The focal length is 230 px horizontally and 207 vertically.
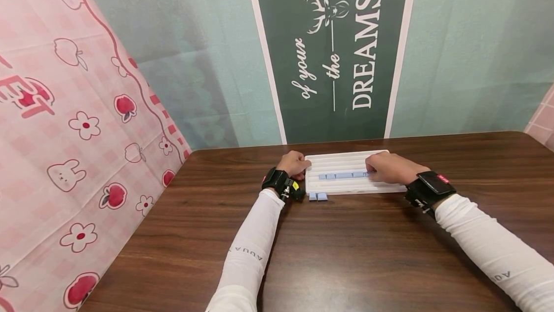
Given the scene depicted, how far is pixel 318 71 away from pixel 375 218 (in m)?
0.416

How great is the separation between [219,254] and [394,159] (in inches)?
16.44

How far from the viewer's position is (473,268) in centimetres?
37.7

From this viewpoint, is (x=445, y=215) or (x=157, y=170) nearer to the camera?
(x=445, y=215)

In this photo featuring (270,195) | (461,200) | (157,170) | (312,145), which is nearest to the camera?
(461,200)

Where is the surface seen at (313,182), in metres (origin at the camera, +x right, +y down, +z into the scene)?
(0.094, 0.074, 0.583)

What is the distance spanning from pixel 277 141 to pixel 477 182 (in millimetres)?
525

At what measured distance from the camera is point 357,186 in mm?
549

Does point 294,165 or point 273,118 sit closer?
point 294,165

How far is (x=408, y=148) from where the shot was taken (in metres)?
0.645

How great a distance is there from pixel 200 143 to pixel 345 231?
577mm

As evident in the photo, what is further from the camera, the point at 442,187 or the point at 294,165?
the point at 294,165

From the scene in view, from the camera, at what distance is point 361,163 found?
615 millimetres

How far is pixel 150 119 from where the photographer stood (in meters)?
0.654

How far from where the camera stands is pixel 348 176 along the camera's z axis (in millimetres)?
577

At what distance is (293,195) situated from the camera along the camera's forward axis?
21.42 inches

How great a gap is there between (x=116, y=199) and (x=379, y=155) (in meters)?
0.614

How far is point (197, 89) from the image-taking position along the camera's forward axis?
0.658 meters

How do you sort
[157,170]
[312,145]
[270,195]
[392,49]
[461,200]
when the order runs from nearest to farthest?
[461,200]
[270,195]
[392,49]
[157,170]
[312,145]

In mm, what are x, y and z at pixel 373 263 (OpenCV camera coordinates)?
(171, 212, 406)

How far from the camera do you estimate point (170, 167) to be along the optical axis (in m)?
0.722

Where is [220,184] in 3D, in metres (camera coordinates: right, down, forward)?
(-0.163, 0.090, 0.649)

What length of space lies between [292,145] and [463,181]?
451mm
